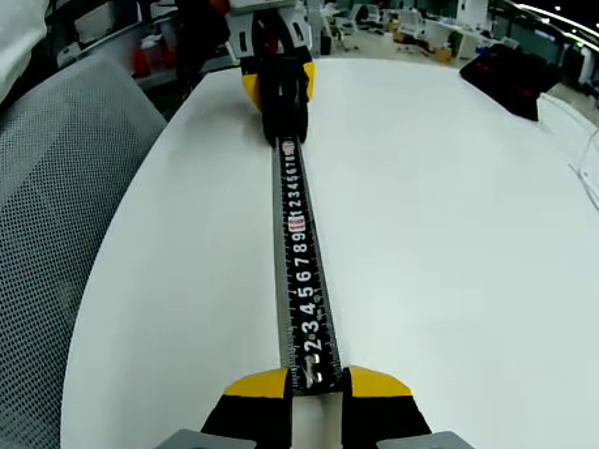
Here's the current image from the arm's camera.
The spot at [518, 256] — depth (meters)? 0.158m.
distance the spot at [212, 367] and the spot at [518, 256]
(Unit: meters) 0.219m.
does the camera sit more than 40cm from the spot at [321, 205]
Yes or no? No.
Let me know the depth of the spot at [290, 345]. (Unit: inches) 4.9in.
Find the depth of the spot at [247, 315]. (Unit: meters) 0.147m.
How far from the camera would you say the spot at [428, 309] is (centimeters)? 14.2cm.
